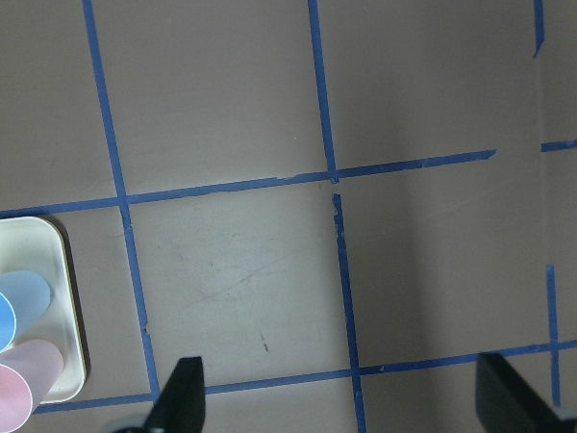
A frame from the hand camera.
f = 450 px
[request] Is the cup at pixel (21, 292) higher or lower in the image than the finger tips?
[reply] higher
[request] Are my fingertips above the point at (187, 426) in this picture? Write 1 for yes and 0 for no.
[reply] 1
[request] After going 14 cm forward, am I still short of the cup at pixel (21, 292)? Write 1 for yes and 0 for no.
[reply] 1
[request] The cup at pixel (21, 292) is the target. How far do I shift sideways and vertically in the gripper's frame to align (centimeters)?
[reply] 31.1 left, 7.1 down
